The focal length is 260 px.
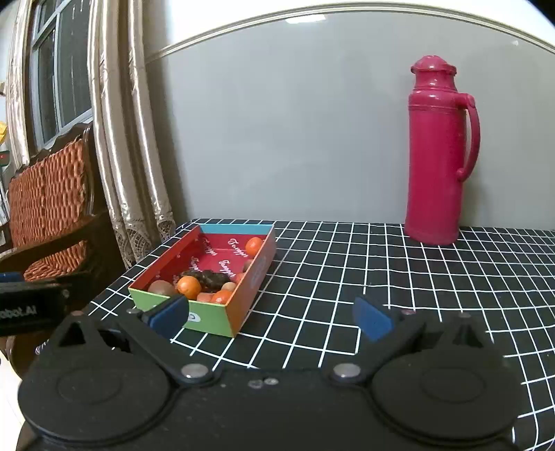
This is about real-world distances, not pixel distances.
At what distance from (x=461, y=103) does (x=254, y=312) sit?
49.9cm

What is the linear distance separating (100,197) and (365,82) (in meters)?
0.871

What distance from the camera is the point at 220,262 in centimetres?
48.9

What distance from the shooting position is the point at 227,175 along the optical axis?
0.703 meters

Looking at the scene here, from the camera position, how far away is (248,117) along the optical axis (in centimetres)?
61.3

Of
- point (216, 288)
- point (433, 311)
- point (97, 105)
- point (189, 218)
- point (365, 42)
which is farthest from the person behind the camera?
point (189, 218)

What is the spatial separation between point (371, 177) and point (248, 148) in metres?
0.322

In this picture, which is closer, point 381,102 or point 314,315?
point 314,315

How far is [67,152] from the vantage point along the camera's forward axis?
726 mm

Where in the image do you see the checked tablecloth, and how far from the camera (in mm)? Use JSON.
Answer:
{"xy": [382, 278], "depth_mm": 390}

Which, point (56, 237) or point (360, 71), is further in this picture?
point (56, 237)

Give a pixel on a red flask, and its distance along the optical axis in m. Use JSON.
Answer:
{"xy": [438, 156], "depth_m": 0.391}

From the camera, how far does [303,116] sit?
0.566 meters

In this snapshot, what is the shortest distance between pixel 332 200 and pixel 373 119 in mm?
226

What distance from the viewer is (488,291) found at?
0.297 m

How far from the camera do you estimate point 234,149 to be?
26.16 inches

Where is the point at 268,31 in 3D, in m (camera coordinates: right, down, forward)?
(-0.009, -0.507, 0.494)

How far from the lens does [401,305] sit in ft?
1.066

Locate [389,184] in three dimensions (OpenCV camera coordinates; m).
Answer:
(0.279, -0.121, 0.561)
